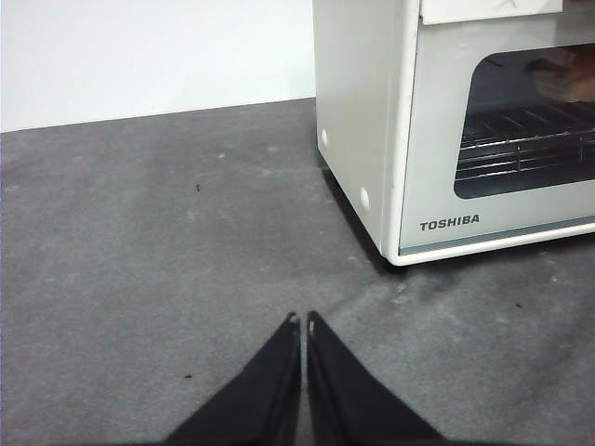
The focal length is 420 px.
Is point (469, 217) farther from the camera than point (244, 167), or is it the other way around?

point (244, 167)

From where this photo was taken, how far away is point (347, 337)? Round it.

about 11 inches

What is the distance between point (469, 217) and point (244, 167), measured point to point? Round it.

about 11 inches

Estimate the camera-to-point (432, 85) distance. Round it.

about 9 inches

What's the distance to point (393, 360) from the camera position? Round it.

about 10 inches

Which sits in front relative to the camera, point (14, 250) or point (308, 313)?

point (308, 313)

